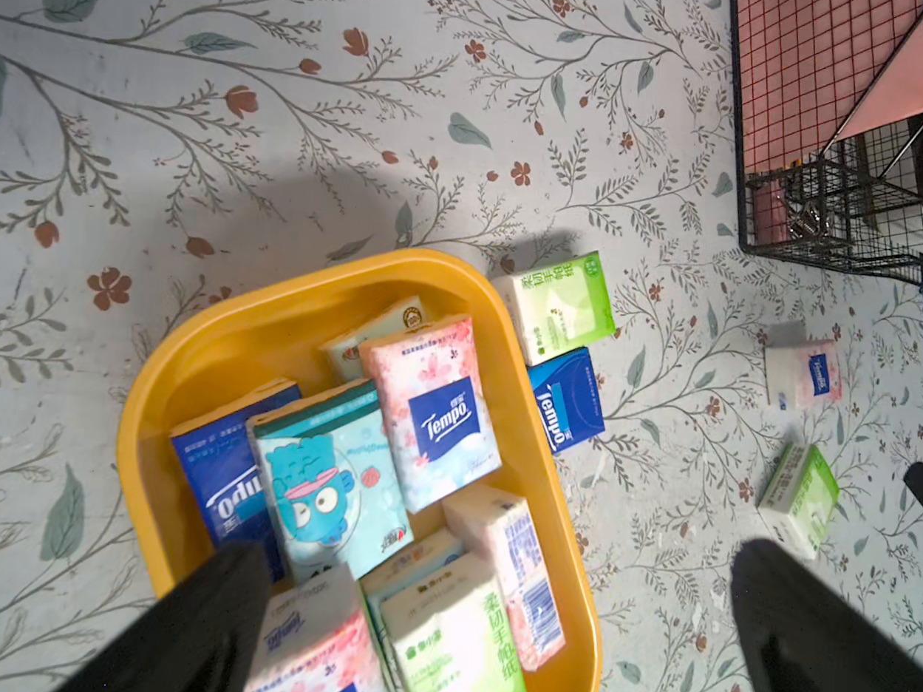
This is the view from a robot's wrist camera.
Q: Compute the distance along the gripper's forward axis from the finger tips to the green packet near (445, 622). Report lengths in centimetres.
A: 6.9
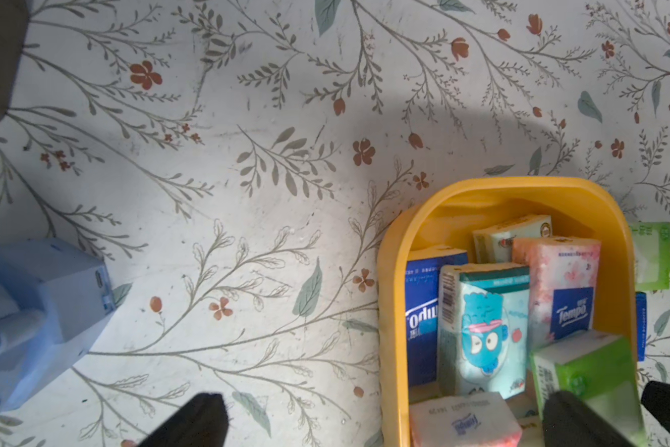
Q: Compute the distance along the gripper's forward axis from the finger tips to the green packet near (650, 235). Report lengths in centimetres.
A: 17.0
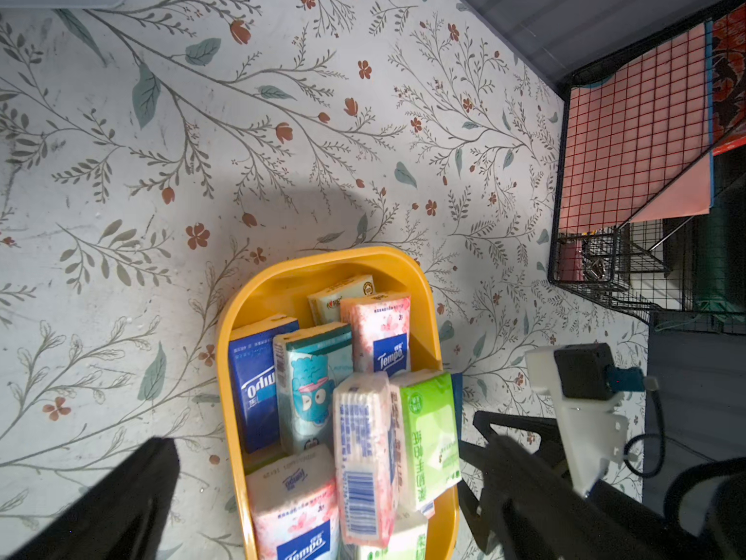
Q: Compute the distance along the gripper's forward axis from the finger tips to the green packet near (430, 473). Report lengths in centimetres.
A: 6.8
